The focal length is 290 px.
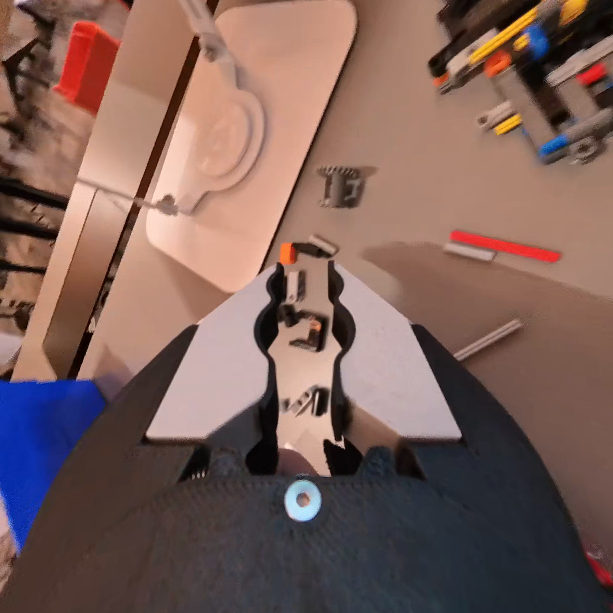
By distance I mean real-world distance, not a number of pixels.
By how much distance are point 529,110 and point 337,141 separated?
0.108 metres

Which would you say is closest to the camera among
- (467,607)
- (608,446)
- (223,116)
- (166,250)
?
(467,607)

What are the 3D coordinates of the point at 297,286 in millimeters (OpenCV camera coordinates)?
(-7, -15, 204)

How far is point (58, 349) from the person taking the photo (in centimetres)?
40.3

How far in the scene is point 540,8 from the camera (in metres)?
0.117

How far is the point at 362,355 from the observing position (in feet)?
0.273

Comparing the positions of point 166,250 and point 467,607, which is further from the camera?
point 166,250

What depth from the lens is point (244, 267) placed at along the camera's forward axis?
235 mm

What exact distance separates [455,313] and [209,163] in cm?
22.7

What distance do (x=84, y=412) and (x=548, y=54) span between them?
446 millimetres

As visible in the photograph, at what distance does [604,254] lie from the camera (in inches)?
5.16

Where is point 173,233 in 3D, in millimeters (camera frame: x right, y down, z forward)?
(-130, -73, 283)

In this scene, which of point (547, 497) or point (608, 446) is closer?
point (547, 497)

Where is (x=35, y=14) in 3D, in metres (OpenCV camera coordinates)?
(-2.449, -2.638, 2.532)

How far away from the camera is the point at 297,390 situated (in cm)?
20.9

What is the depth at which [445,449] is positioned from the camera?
0.062 meters

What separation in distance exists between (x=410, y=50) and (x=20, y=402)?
42.7 centimetres

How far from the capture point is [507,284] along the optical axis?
5.87 inches

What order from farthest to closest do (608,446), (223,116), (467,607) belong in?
(223,116)
(608,446)
(467,607)

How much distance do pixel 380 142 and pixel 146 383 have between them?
18.9 centimetres

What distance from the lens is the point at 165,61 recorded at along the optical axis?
12.17 inches

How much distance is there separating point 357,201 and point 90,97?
2261mm
